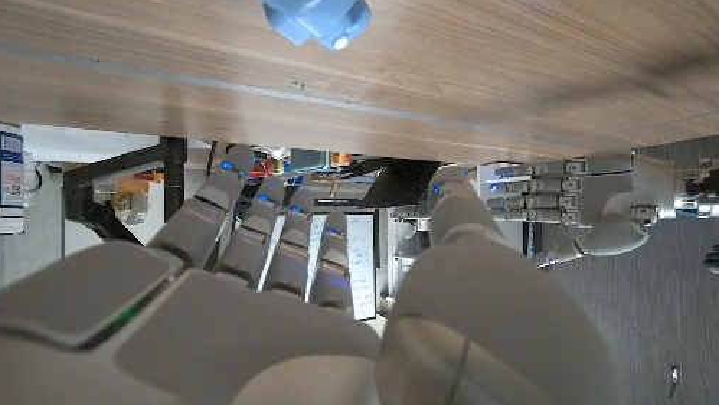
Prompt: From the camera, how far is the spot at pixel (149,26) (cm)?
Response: 24.6 centimeters

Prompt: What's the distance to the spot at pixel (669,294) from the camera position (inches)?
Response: 63.6 inches

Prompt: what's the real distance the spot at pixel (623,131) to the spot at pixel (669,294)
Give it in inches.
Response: 59.2 inches

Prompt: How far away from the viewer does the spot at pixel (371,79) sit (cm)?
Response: 35.6 centimeters

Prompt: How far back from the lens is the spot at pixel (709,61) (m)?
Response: 0.352 meters

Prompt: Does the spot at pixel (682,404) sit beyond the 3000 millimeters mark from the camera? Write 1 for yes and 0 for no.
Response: 0

